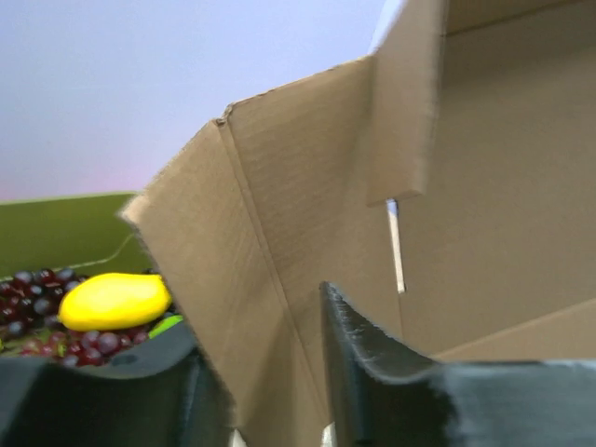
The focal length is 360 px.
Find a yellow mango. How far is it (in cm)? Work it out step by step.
Pixel: (113, 302)
Opposite edges: (113, 273), (115, 328)
Span in pixels = √((115 − 113)² + (328 − 273)²) = 55 px
True span ≈ 6.3 cm
Distance = focal length × true span / span in pixels = 360 × 6.3 / 55 = 41.2 cm
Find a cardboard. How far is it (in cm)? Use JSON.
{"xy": [265, 209], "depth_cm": 13.8}
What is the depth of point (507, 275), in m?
0.209
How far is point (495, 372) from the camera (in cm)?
3.3
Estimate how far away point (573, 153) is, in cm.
18.4
